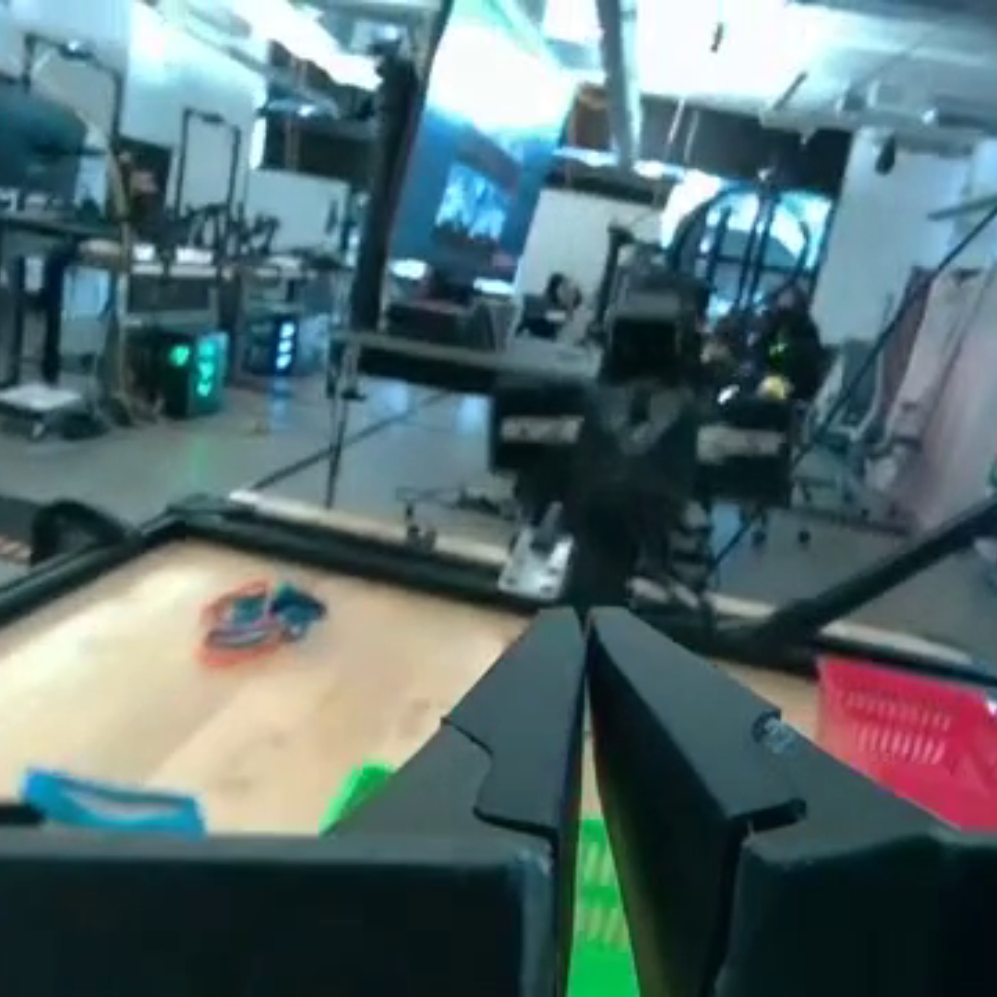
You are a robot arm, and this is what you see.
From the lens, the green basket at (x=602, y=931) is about 36.4 centimetres away.
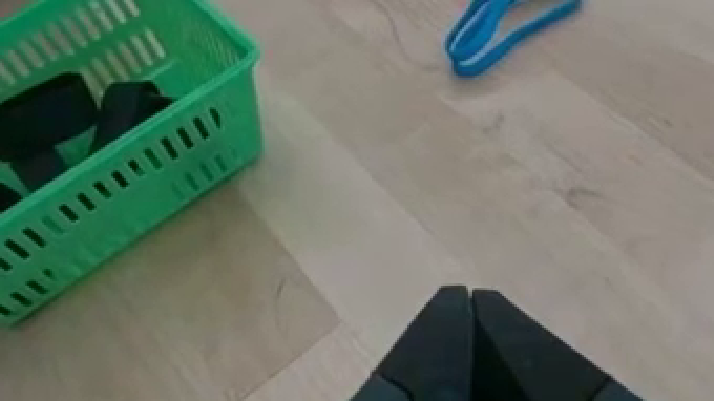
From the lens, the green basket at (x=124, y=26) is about 31.8 centimetres away.
